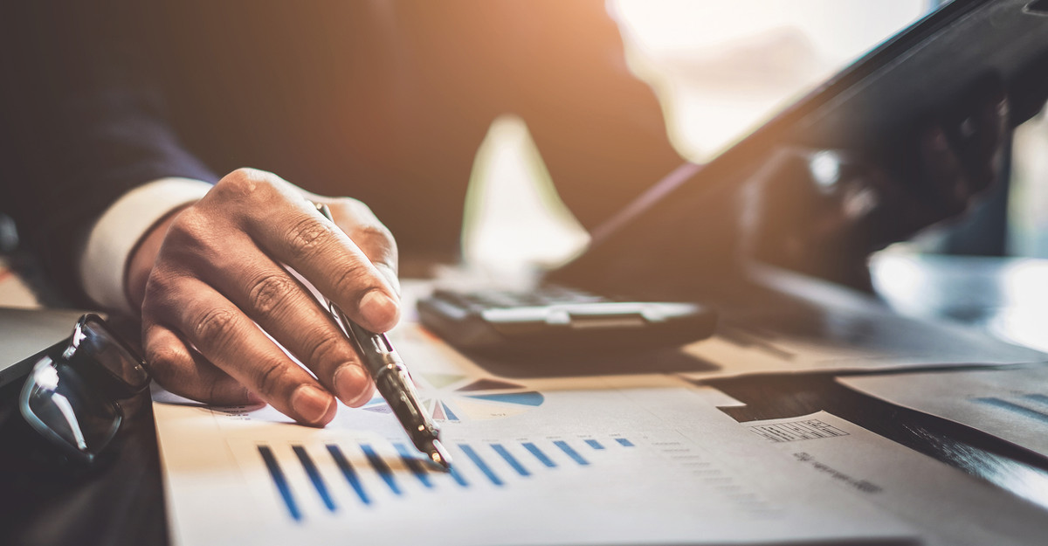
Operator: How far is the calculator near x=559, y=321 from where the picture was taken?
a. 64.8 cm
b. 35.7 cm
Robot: b. 35.7 cm
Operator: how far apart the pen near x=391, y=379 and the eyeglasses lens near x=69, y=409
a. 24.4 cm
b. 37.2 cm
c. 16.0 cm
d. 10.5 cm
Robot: d. 10.5 cm
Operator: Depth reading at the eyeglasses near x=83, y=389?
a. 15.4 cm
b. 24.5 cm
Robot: b. 24.5 cm
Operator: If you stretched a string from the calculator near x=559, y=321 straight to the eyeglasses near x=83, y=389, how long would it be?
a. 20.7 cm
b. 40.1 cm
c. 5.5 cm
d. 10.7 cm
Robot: a. 20.7 cm
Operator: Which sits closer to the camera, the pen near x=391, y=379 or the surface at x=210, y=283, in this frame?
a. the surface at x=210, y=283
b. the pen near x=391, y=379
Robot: b. the pen near x=391, y=379
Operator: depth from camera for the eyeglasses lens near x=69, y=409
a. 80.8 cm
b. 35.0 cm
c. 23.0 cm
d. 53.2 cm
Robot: c. 23.0 cm
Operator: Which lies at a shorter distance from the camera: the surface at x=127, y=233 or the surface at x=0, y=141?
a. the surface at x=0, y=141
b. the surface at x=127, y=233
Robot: b. the surface at x=127, y=233
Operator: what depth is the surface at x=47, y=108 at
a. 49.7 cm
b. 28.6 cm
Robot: a. 49.7 cm
